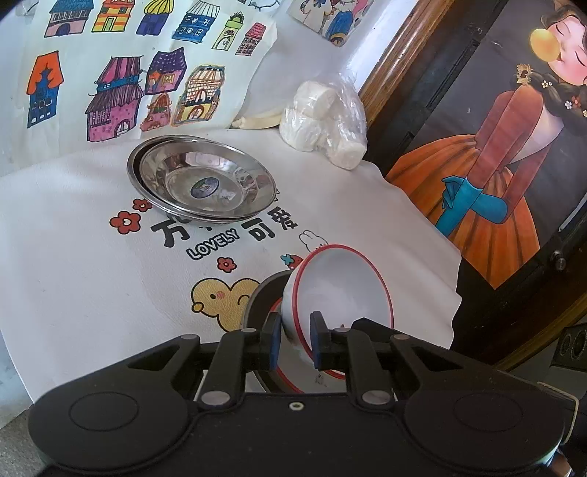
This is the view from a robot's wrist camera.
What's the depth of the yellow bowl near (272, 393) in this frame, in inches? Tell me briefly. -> This image doesn't seem to have a yellow bowl in it.
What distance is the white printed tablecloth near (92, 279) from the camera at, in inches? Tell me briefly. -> The camera is separated from the white printed tablecloth near (92, 279) by 6.8 inches.
